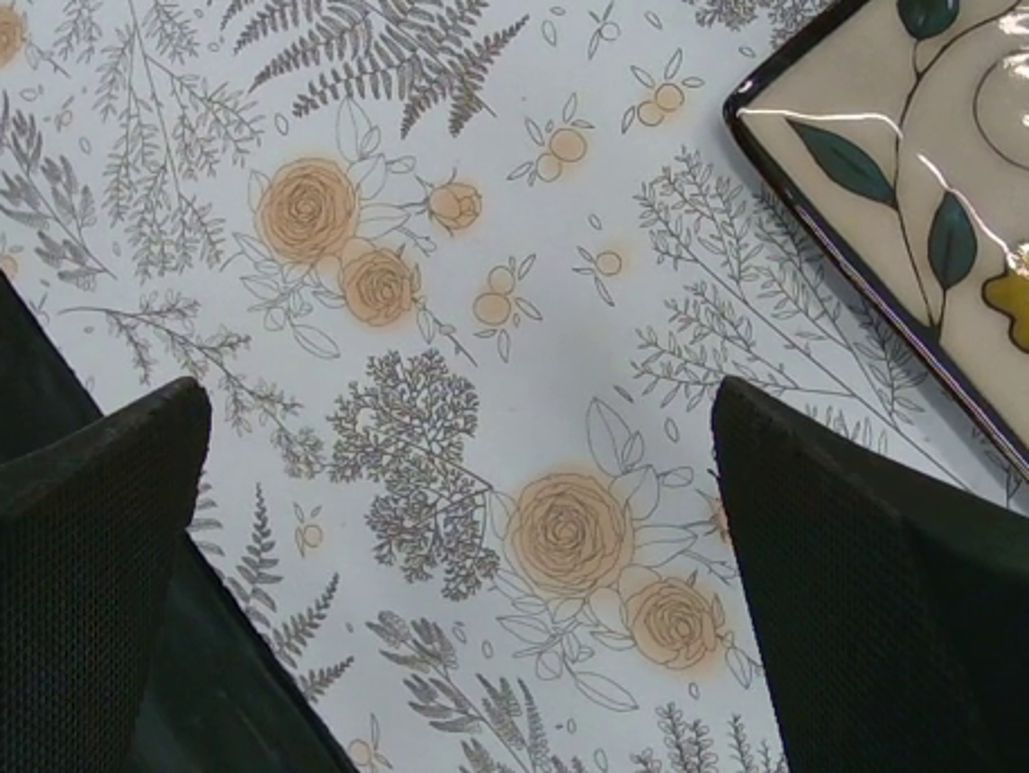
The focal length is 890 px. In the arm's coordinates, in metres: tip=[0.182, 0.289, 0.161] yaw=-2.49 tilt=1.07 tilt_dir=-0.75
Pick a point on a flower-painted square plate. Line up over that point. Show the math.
Flower-painted square plate: at (971, 127)
Spot straight below the gripper: (597, 414)
Offset right in the picture ≈ 0.112 m
Offset up in the picture ≈ 0.081 m
Picture right, in the arm's axes = (cos(yaw), sin(yaw)) = (cos(-2.49), sin(-2.49)) = (-0.795, -0.606)
Picture up, in the arm's axes = (-sin(yaw), cos(yaw)) = (0.606, -0.795)
Move = offset right * picture right + offset up * picture up = 0.112 * (-0.795, -0.606) + 0.081 * (0.606, -0.795) = (-0.040, -0.132) m
Goal = tip + move = (0.182, 0.289) + (-0.040, -0.132) = (0.142, 0.157) m
Distance to move = sqrt((-0.040)^2 + (-0.132)^2) = 0.138 m
Lined up before moving (within 0.02 m)? 0.138 >= 0.02, so no
